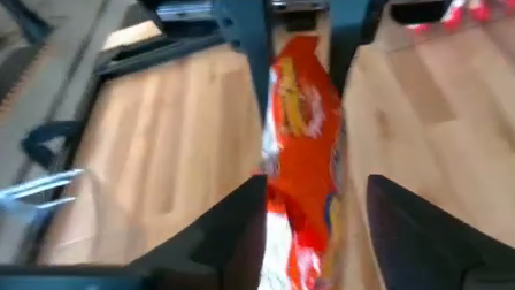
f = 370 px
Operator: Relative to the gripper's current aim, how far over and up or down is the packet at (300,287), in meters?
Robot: Needs 0.006 m to the left and 0.037 m down to point at the packet at (300,287).
